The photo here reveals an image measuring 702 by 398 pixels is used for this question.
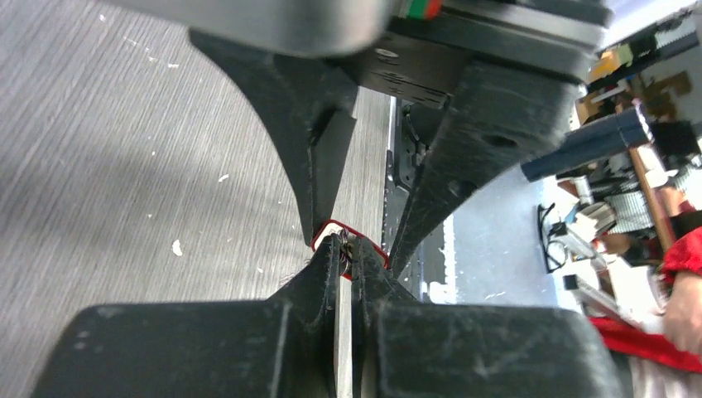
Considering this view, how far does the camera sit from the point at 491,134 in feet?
0.24

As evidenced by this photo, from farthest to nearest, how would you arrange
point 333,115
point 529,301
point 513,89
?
point 529,301
point 333,115
point 513,89

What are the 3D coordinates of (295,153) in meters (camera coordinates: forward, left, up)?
(0.124, 0.019, 0.016)

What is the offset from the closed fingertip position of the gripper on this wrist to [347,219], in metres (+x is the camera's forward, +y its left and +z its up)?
(0.205, 0.000, -0.001)

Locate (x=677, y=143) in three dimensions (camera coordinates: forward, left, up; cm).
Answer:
(257.9, -237.8, 40.8)

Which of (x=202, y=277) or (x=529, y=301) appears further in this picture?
(x=529, y=301)

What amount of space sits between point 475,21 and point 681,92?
403.5 cm

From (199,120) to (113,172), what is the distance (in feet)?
0.25

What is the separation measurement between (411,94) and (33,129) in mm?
218

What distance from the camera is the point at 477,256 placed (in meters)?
0.50

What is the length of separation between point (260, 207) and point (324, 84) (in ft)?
0.63

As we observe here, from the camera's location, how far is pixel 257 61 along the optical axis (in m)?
0.08

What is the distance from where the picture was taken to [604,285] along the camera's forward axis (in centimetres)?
85.4

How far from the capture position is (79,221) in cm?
20.7

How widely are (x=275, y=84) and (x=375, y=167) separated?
0.32 meters

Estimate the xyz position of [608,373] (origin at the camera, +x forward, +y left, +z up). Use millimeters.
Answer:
(30, -22, -15)

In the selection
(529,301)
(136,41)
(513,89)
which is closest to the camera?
(513,89)

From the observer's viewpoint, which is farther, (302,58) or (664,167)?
(664,167)

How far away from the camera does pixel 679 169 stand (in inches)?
99.00

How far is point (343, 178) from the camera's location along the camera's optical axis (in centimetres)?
36.9

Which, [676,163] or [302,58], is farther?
[676,163]

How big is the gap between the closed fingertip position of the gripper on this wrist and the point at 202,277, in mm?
141

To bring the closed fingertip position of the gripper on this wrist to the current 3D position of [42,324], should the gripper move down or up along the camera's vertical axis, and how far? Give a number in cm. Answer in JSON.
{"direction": "down", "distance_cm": 4.6}

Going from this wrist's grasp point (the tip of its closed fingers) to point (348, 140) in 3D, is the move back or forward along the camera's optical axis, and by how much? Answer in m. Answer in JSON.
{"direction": "forward", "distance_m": 0.018}

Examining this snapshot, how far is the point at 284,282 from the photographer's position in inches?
11.27

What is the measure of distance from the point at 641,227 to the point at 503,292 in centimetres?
317.8

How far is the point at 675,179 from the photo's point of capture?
2.46 m
